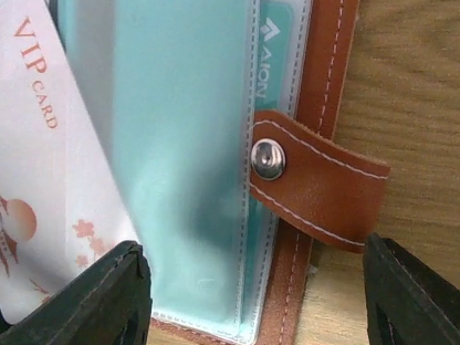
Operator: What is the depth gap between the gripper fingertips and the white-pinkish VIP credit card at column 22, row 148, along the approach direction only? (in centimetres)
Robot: ~3.2 cm
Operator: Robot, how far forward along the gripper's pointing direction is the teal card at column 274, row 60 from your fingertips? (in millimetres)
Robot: ~20 mm
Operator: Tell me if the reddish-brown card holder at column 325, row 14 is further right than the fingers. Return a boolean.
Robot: true
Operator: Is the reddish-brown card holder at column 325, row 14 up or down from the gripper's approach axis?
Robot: up
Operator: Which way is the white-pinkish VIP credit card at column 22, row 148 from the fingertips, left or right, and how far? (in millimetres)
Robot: left by 65 mm
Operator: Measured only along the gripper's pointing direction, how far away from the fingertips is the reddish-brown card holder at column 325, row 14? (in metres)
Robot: ~0.027 m
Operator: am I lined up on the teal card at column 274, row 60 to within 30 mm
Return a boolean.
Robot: false
